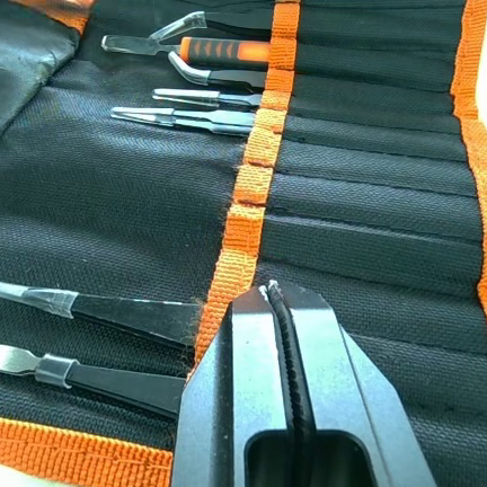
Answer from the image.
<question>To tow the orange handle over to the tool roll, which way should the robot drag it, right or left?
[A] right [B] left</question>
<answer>A</answer>
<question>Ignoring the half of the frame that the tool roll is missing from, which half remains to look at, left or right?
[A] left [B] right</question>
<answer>B</answer>
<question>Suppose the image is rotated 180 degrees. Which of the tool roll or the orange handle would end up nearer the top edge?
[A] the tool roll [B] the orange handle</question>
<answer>A</answer>
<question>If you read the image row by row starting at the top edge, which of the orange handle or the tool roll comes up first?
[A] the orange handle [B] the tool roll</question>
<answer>A</answer>
